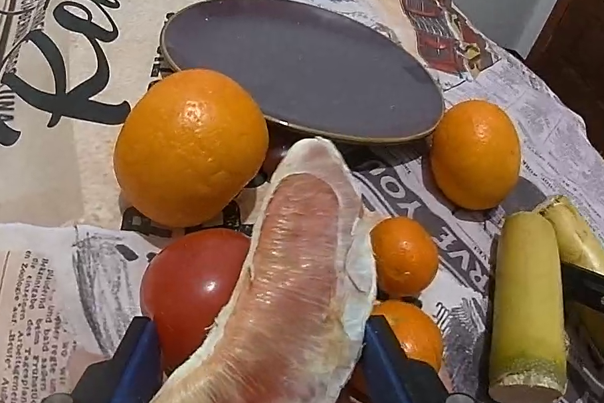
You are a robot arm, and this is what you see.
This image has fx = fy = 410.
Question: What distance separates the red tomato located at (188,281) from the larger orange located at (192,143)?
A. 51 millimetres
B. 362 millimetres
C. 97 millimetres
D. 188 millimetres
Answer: A

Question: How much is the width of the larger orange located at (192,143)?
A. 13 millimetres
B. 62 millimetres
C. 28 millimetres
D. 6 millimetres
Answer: B

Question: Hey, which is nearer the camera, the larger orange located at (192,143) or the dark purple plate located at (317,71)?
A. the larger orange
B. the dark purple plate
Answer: A

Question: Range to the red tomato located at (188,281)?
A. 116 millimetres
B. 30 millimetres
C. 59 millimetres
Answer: A

